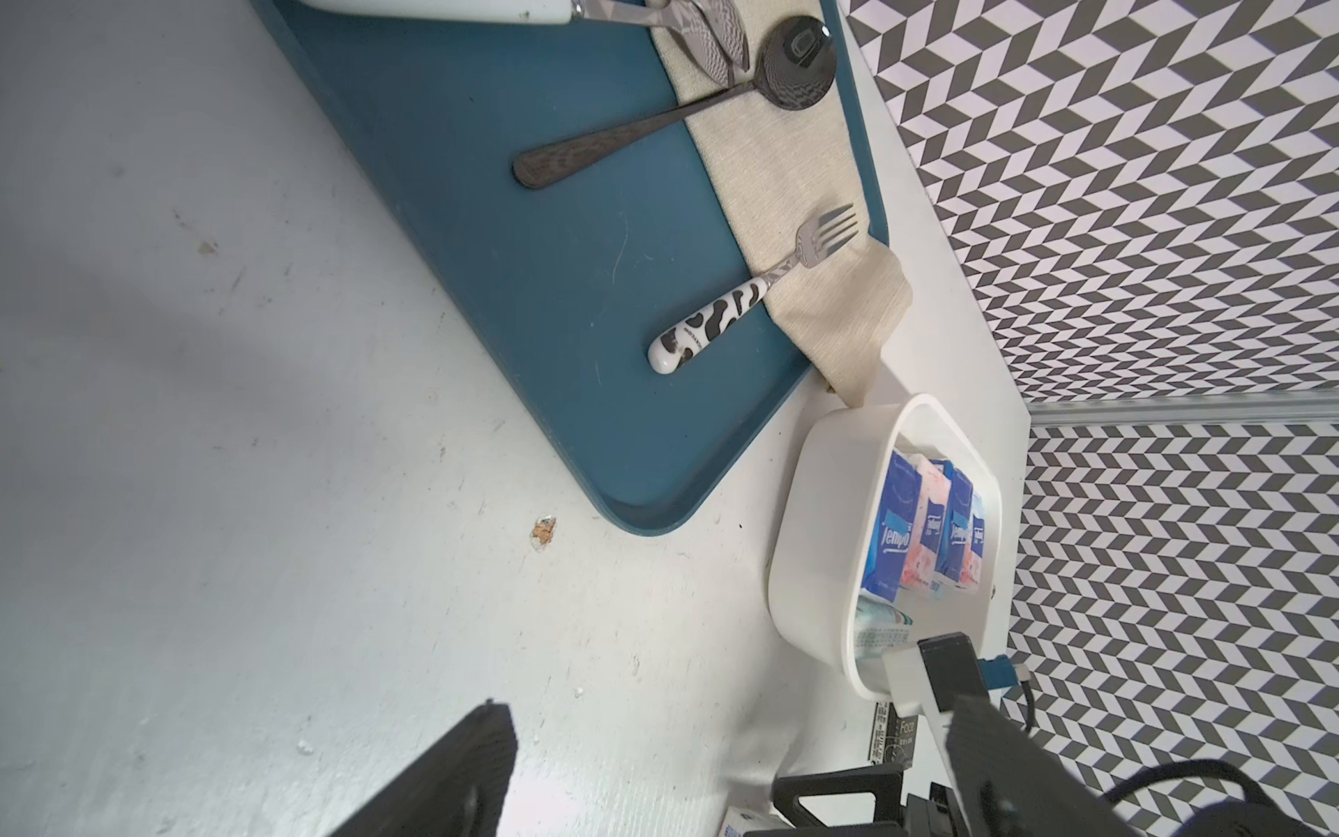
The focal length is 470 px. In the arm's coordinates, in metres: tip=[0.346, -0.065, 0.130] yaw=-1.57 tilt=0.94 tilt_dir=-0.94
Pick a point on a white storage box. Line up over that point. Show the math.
White storage box: pixel (820, 553)
Spot straight below the gripper: (475, 595)
Error right in the picture ≈ 0.173 m
Error up in the picture ≈ -0.004 m
Picture right, in the arm's axes = (cos(yaw), sin(yaw)) = (cos(-1.57), sin(-1.57)) = (0.001, -1.000)
Picture up, in the arm's axes = (-sin(yaw), cos(yaw)) = (1.000, 0.001)
Move = error right * picture right + error up * picture up = 0.173 * (0.001, -1.000) + (-0.004) * (1.000, 0.001) = (-0.004, -0.173) m
Target = tip + move = (0.346, -0.065) + (-0.004, -0.173) = (0.342, -0.238) m
Distance to move = sqrt((-0.004)^2 + (-0.173)^2) = 0.173 m
Lined up before moving (within 0.02 m)? 0.173 >= 0.02, so no
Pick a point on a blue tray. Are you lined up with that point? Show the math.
Blue tray: pixel (569, 268)
Spot straight below the gripper: (475, 595)
Error right in the picture ≈ 0.032 m
Error up in the picture ≈ 0.119 m
Picture right, in the arm's axes = (cos(yaw), sin(yaw)) = (cos(-1.57), sin(-1.57)) = (0.001, -1.000)
Picture up, in the arm's axes = (-sin(yaw), cos(yaw)) = (1.000, 0.001)
Move = error right * picture right + error up * picture up = 0.032 * (0.001, -1.000) + 0.119 * (1.000, 0.001) = (0.119, -0.032) m
Target = tip + move = (0.346, -0.065) + (0.119, -0.032) = (0.465, -0.097) m
Distance to move = sqrt(0.119^2 + (-0.032)^2) = 0.123 m
Lined up (within 0.02 m)? 0.123 >= 0.02, so no
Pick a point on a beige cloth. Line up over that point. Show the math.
Beige cloth: pixel (778, 158)
Spot straight below the gripper: (475, 595)
Error right in the picture ≈ 0.156 m
Error up in the picture ≈ 0.208 m
Picture right, in the arm's axes = (cos(yaw), sin(yaw)) = (cos(-1.57), sin(-1.57)) = (0.001, -1.000)
Picture up, in the arm's axes = (-sin(yaw), cos(yaw)) = (1.000, 0.001)
Move = error right * picture right + error up * picture up = 0.156 * (0.001, -1.000) + 0.208 * (1.000, 0.001) = (0.208, -0.156) m
Target = tip + move = (0.346, -0.065) + (0.208, -0.156) = (0.554, -0.221) m
Distance to move = sqrt(0.208^2 + (-0.156)^2) = 0.260 m
Lined up before moving (within 0.02 m)? 0.260 >= 0.02, so no
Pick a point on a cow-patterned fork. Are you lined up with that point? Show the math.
Cow-patterned fork: pixel (825, 234)
Spot straight below the gripper: (475, 595)
Error right in the picture ≈ 0.200 m
Error up in the picture ≈ 0.179 m
Picture right, in the arm's axes = (cos(yaw), sin(yaw)) = (cos(-1.57), sin(-1.57)) = (0.001, -1.000)
Picture up, in the arm's axes = (-sin(yaw), cos(yaw)) = (1.000, 0.001)
Move = error right * picture right + error up * picture up = 0.200 * (0.001, -1.000) + 0.179 * (1.000, 0.001) = (0.179, -0.200) m
Target = tip + move = (0.346, -0.065) + (0.179, -0.200) = (0.525, -0.265) m
Distance to move = sqrt(0.179^2 + (-0.200)^2) = 0.268 m
Lined up (within 0.02 m)? 0.268 >= 0.02, so no
